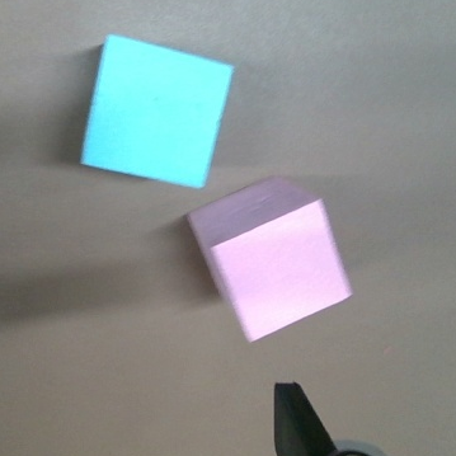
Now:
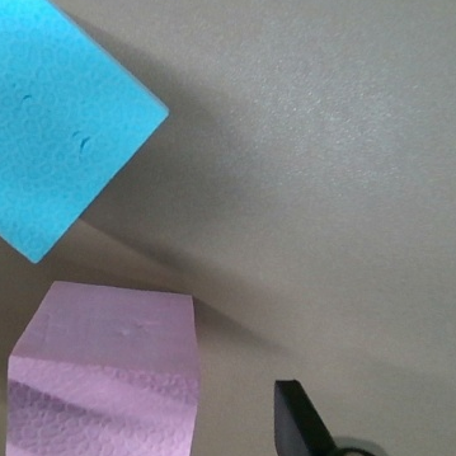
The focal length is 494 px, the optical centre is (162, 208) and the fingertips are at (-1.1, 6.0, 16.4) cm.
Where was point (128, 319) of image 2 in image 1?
[253, 202]
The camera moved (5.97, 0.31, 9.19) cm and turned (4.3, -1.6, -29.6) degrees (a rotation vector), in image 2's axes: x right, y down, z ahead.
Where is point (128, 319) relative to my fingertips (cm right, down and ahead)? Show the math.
Same point in image 1: (253, 202)
Lens distortion: small
Corrected for the turn = (253, 202) rotated by (-4.3, 1.6, 29.6) degrees = (249, 287)
Disparity in x = 249 - 128 = 121 px
Pixels from centre = 249 - 162 = 87 px
Depth = (focal length * move right - pixels from centre * move ahead) / disparity = (494 * 5.97 - 87 * 9.19) / 121 = (2949.18 - 799.53) / 121 = 2149.65 / 121 = 17.8 cm
Right of the camera = (x - centre x) * depth / focal length = (128 - 162) * 17.8 / 494 = -1.2 cm
Down from the camera = (y - centre y) * depth / focal length = (319 - 208) * 17.8 / 494 = 4.0 cm
Offset = (right, down, depth) - fingertips = (-1.2, 4.0, 17.8) - (-1.1, 6.0, 16.4) = (-0.1, -2.0, 1.4) cm
Between the fingers? no
